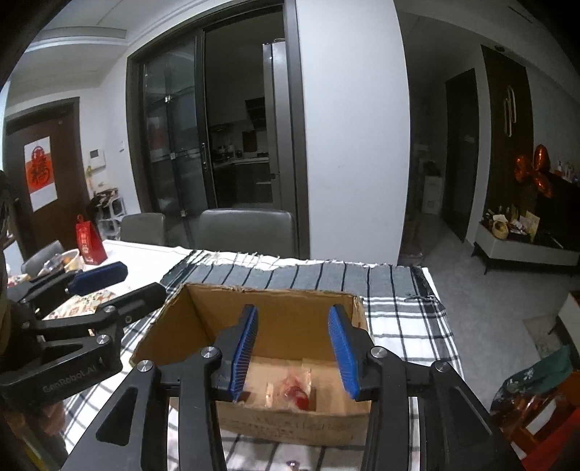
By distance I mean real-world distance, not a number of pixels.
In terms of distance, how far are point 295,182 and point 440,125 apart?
273.0 cm

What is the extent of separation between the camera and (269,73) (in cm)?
119.4

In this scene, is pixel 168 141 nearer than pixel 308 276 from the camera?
No

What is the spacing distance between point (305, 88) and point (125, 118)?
62.40 inches

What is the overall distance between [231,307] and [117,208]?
2.205 m

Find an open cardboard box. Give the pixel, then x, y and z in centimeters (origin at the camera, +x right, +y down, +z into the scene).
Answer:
(272, 301), at (-2.5, 6.3, 26.7)

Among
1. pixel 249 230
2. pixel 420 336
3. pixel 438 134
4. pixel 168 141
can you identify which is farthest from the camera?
pixel 438 134

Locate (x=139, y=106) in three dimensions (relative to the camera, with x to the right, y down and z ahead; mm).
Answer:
(-1360, -1269, 1320)

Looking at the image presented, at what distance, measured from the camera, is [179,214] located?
1.772 m

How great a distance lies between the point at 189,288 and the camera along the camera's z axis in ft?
0.919

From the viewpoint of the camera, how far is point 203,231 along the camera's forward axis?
0.740m

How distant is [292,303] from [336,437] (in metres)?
0.165

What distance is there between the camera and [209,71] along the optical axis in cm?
269.3

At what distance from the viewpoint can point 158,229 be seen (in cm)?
77.6

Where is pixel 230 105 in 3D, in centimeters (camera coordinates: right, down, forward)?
(-103.1, -235.2, 301.5)

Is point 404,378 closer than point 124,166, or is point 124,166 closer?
point 404,378

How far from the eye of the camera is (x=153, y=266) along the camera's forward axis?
631 mm

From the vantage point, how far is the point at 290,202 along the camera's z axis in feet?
4.881

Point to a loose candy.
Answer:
(295, 395)
